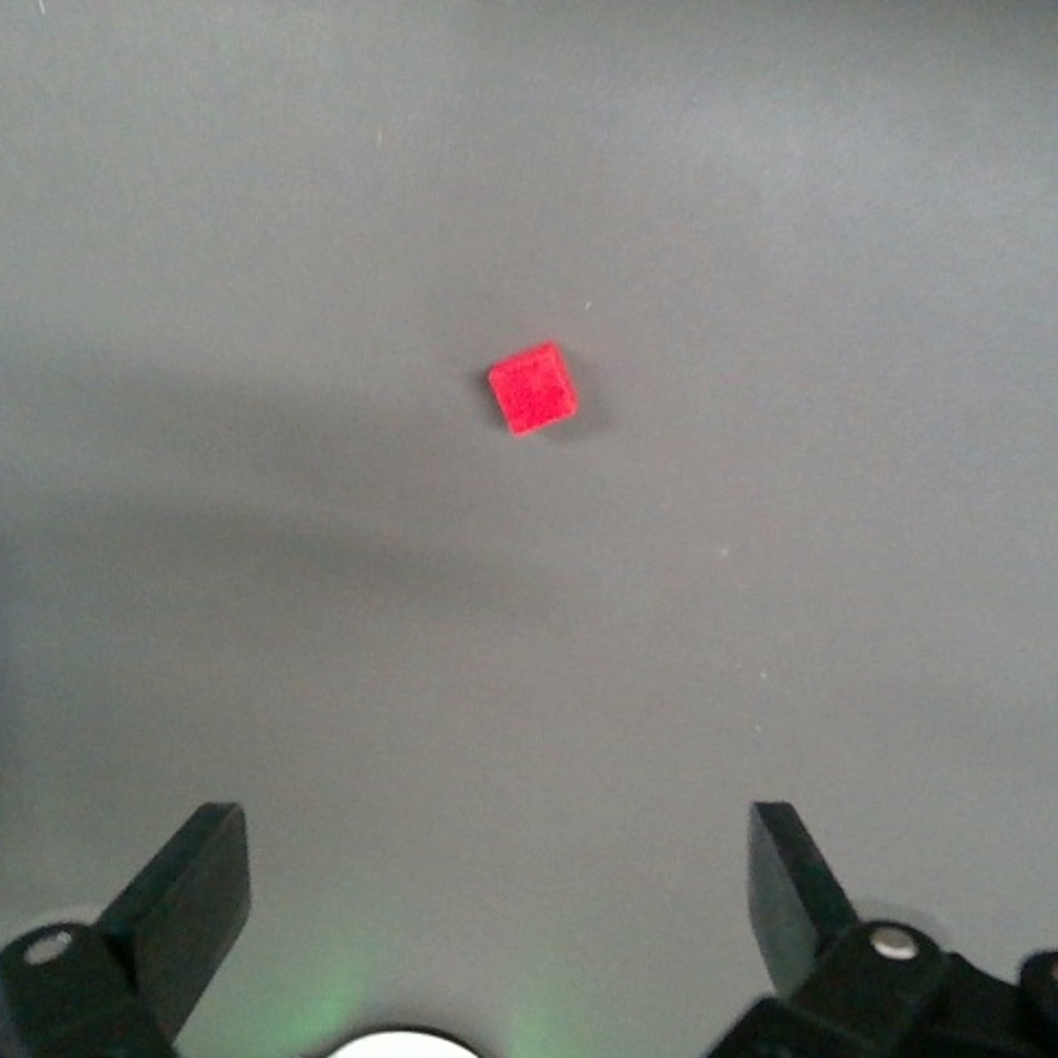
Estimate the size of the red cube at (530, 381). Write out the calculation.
Real size ~ 4.4 cm
Endpoints: (518, 351), (548, 427)
Apparent size = sqrt((548 - 518)**2 + (427 - 351)**2) = 82 px
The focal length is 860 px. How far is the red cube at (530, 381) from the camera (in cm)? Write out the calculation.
Depth = focal length * real size / apparent size = 860 * 4.4 / 82 = 46.1 cm
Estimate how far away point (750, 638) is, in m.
0.520
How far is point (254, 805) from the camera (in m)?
0.575
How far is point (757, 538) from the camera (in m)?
0.499
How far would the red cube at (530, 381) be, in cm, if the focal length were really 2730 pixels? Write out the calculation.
Depth = focal length * real size / apparent size = 2730 * 4.4 / 82 = 146.5 cm
